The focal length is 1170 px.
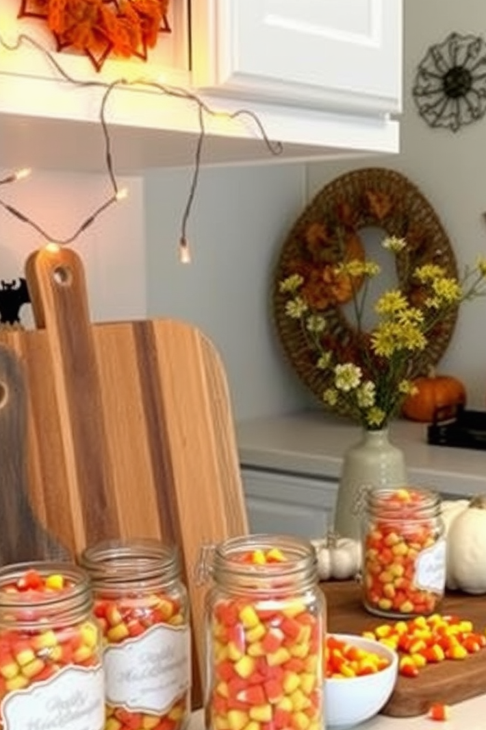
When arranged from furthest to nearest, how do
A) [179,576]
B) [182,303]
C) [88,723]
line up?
1. [182,303]
2. [179,576]
3. [88,723]

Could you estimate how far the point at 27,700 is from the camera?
0.89m

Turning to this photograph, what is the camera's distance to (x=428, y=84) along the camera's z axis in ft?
9.61

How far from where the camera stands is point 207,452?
125 cm

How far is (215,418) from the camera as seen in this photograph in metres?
1.27

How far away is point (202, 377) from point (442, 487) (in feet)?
3.63

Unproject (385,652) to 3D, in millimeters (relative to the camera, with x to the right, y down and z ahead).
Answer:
(137, 277, 1119)

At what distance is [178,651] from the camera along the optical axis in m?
1.04

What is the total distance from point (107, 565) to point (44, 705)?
171 millimetres

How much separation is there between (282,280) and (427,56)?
664mm

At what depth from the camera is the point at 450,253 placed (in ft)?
9.31

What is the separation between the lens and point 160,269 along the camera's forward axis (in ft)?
8.67

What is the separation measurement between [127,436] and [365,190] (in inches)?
73.6

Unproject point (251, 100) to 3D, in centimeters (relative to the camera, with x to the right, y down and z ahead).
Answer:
(1, -26, 115)

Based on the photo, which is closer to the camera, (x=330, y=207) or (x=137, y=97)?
(x=137, y=97)

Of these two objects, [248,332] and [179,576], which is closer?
[179,576]

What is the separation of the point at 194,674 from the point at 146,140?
1.75 ft

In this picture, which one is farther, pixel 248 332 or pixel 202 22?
pixel 248 332

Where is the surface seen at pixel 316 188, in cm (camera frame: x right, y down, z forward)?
(19, -47, 309)

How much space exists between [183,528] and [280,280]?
176 cm

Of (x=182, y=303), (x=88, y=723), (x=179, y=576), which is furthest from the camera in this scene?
(x=182, y=303)

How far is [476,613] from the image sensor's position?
1329mm

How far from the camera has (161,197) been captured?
103 inches
